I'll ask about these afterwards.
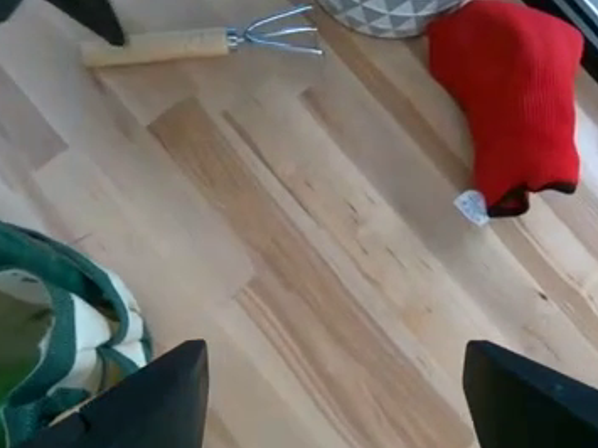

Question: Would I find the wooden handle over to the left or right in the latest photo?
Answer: Left.

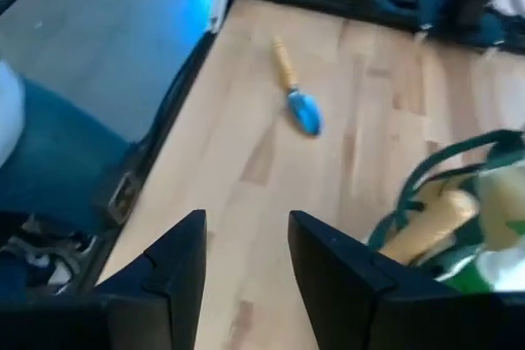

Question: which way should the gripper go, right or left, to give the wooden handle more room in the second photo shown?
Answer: Left.

